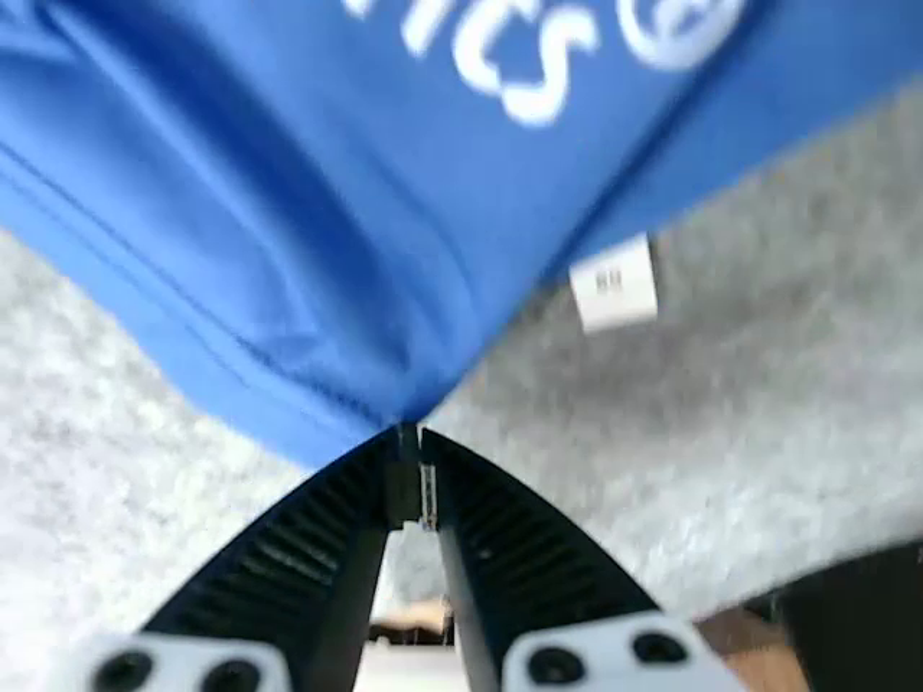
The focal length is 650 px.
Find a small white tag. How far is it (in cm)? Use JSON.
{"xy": [613, 280], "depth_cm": 13.7}
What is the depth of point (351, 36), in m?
0.10
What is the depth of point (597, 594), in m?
0.09
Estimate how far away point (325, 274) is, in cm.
12.5
